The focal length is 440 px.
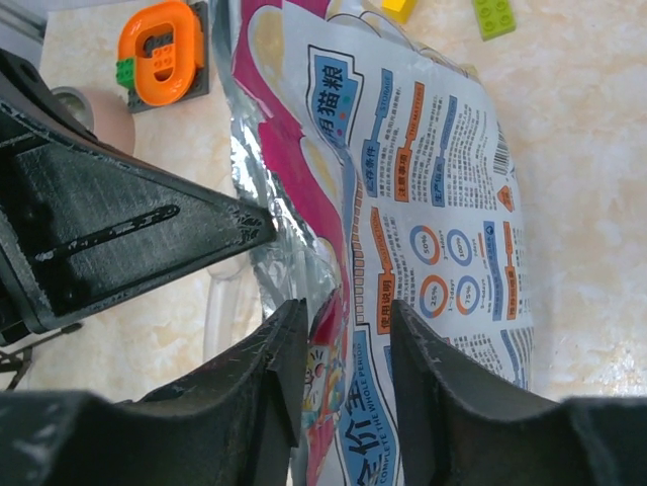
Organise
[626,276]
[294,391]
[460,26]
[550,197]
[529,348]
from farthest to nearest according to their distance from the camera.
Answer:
[460,26], [550,197], [626,276], [529,348], [294,391]

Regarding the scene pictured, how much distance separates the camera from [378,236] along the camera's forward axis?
21.4 centimetres

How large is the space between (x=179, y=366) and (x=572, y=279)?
453mm

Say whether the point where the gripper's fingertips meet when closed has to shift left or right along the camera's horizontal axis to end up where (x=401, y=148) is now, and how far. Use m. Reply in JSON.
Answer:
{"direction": "right", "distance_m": 0.036}

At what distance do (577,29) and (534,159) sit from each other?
0.435 feet

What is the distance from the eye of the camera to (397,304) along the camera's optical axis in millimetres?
142

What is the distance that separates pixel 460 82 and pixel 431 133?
0.045 meters

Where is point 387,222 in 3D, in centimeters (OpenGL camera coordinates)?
(3.3, 1.1, -22.4)

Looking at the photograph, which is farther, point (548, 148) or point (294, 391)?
point (548, 148)

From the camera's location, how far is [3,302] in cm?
15.3

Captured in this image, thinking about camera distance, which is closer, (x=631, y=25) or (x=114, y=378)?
(x=631, y=25)

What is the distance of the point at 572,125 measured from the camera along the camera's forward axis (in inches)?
15.54

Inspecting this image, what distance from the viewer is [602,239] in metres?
0.375

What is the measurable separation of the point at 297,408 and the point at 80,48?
75.6cm

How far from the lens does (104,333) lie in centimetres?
60.5

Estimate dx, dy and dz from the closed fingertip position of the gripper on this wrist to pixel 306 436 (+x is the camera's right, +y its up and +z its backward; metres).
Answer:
(-0.014, -0.047, -0.005)

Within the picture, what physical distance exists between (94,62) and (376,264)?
25.66 inches

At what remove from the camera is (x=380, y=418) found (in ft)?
0.643

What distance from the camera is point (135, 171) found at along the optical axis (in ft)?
0.519

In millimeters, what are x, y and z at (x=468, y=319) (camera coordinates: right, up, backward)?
(88, -46, -259)

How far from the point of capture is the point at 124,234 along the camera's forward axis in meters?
0.161

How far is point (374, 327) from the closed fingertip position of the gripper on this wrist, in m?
0.058

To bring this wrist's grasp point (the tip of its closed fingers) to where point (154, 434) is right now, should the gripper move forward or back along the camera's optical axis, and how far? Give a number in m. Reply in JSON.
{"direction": "back", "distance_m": 0.105}

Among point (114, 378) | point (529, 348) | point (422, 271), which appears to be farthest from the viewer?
point (114, 378)

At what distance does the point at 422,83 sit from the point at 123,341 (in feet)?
1.694

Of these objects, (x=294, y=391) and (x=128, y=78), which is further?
(x=128, y=78)

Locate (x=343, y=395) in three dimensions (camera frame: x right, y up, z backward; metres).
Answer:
(0.009, -0.064, -0.183)
